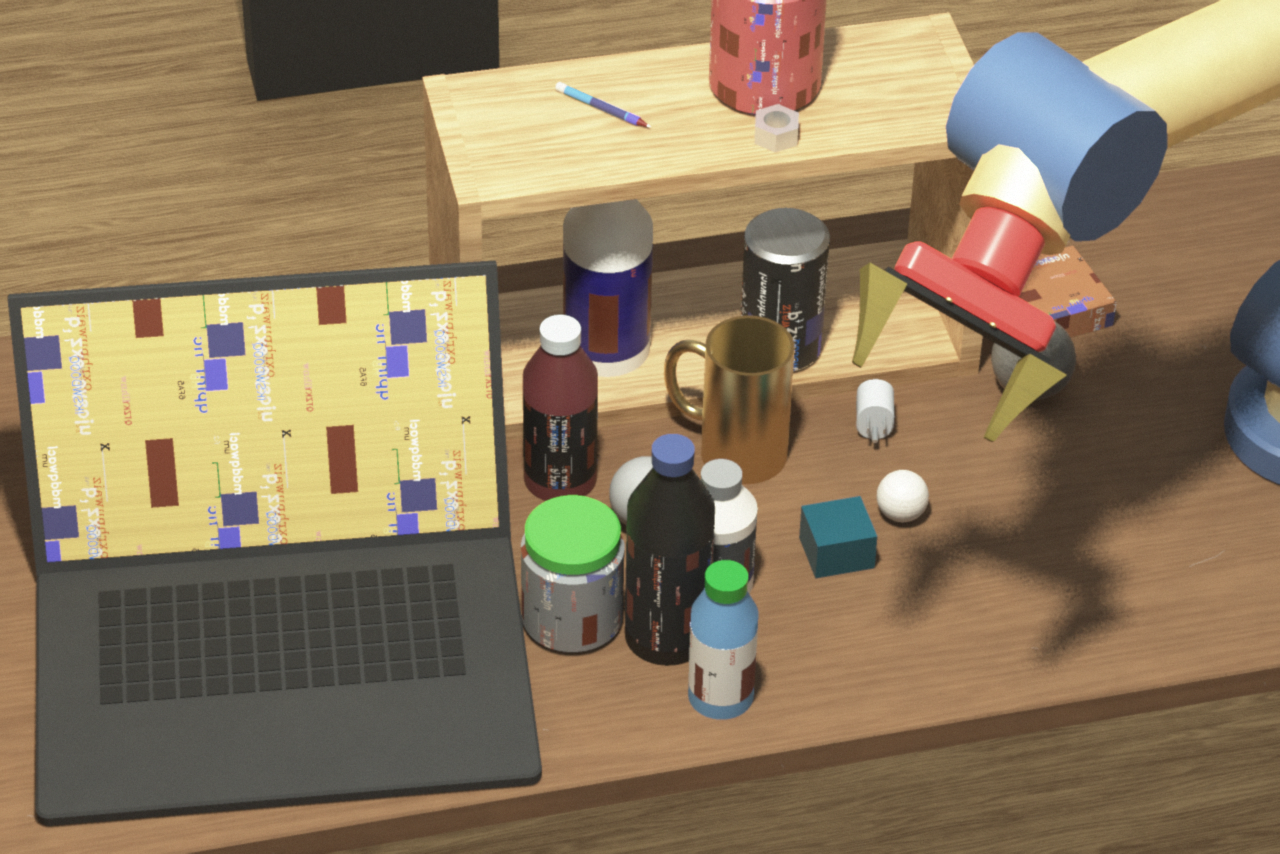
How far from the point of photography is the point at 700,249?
110.62 inches

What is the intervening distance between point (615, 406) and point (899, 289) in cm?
46.9

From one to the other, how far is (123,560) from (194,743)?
0.187 m

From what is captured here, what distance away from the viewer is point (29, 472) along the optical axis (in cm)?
248.5

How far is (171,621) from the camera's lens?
2.481 metres

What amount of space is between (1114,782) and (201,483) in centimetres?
134.0

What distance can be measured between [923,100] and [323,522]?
0.554m

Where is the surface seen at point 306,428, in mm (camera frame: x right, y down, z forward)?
(-247, 1, 2499)

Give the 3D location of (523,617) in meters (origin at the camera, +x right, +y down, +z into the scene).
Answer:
(-0.086, 0.140, 2.487)

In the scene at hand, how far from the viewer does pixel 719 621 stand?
237.2 cm

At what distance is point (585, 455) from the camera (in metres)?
2.568

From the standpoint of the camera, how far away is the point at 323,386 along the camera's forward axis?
8.165 ft

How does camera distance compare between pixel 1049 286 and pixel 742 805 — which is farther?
pixel 742 805

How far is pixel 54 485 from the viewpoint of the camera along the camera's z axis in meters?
2.490

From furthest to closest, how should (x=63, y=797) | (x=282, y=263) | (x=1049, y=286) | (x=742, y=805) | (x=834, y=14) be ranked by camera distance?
(x=834, y=14), (x=282, y=263), (x=742, y=805), (x=1049, y=286), (x=63, y=797)

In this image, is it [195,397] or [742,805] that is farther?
[742,805]

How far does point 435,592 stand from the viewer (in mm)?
2505

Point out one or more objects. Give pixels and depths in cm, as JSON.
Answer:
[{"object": "mug", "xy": [741, 394], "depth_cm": 254.5}, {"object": "bottle", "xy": [723, 644], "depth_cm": 238.1}]
